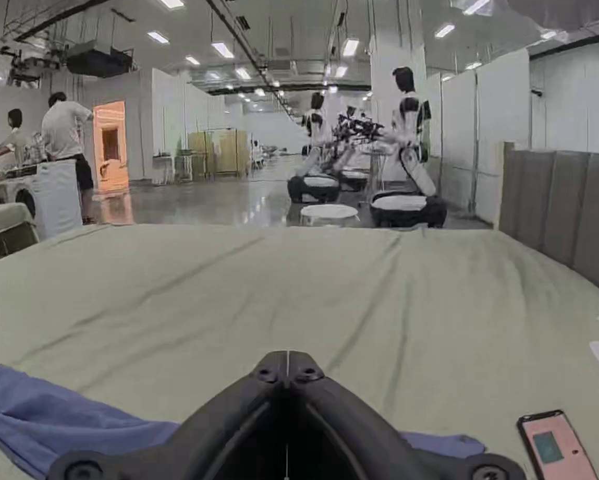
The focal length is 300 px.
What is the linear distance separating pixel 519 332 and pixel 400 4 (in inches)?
268.19

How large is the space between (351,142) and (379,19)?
2945 mm

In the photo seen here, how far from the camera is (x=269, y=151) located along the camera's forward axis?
7625 mm

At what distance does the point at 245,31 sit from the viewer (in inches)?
297.77

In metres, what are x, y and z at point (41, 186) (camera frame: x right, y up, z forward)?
(-2.329, 0.466, 1.977)

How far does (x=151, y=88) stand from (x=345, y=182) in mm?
5235

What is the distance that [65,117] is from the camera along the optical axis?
2205 millimetres

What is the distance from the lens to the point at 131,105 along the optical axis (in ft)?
20.037

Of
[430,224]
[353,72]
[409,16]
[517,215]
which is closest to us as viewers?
[517,215]

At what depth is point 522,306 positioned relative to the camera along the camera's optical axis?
0.515 metres

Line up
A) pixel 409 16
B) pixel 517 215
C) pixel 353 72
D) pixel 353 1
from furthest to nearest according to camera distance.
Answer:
pixel 353 72
pixel 353 1
pixel 409 16
pixel 517 215

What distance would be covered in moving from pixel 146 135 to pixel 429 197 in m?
6.606

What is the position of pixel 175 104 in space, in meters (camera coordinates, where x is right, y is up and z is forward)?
(-3.364, 3.670, 7.037)

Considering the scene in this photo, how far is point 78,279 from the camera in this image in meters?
0.654

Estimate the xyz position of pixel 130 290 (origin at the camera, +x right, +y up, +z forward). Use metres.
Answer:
(-0.394, -0.121, 0.612)

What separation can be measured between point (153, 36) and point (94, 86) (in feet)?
7.587

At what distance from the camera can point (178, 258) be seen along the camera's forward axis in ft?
2.704

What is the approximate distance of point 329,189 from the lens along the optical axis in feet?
12.824

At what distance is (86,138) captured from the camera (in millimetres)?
6158

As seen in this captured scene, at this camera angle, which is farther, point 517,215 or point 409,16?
point 409,16

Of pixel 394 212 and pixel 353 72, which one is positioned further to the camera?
pixel 353 72

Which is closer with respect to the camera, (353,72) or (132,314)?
(132,314)

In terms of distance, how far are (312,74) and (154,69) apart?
4493 millimetres
